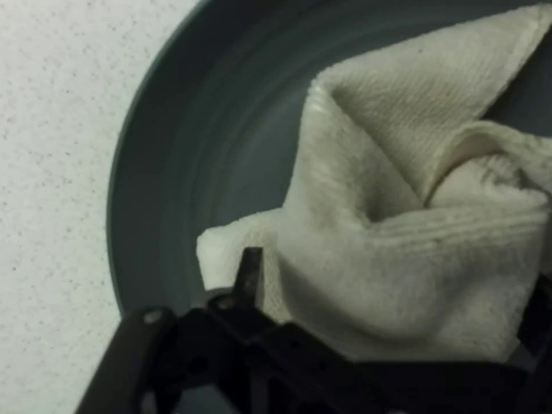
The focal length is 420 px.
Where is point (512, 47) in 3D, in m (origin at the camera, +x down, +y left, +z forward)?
(-0.053, -0.079, 0.139)

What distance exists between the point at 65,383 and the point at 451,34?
0.900 ft

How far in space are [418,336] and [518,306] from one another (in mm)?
33

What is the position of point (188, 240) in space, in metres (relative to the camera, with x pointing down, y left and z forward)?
(0.016, 0.041, 0.199)

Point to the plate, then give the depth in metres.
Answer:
(162, 173), 0.186 metres

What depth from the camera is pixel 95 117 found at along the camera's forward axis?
0.202 metres

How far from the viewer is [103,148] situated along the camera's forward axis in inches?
8.11

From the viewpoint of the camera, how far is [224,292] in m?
0.121

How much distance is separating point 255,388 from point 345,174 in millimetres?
71

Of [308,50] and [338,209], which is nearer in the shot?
[338,209]

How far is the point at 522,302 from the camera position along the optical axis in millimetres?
128

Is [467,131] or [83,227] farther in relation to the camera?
[83,227]

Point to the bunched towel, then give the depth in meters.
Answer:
[363,154], 0.141 meters

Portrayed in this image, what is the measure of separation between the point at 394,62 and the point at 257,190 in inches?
3.10

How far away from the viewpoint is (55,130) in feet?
0.690

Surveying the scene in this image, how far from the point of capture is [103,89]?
0.647ft

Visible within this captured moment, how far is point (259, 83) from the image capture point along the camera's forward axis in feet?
0.567

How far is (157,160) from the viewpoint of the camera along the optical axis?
0.183 m

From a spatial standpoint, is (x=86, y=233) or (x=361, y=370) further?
(x=86, y=233)
